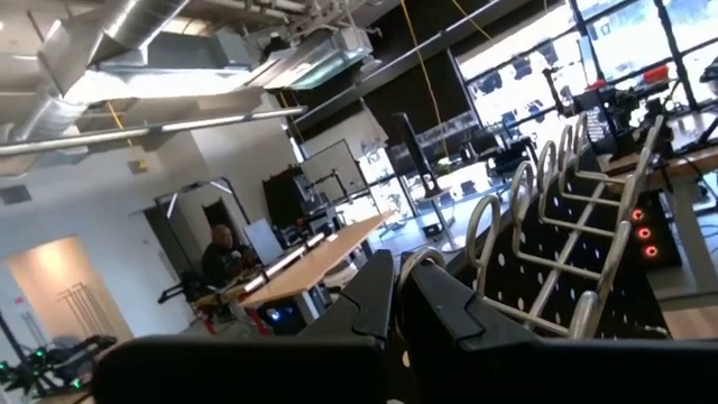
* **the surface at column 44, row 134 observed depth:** 307 cm.
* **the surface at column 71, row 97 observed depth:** 260 cm.
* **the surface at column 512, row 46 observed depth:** 387 cm.
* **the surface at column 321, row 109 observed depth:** 521 cm.
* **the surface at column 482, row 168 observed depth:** 423 cm.
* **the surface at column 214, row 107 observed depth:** 435 cm.
